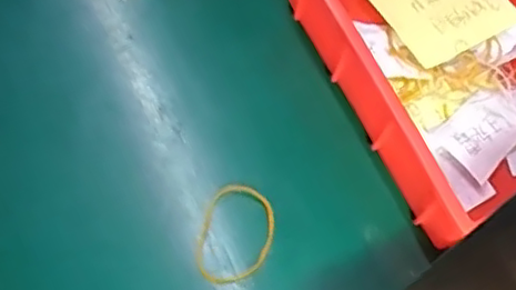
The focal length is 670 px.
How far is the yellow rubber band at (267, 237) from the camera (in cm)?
36.3
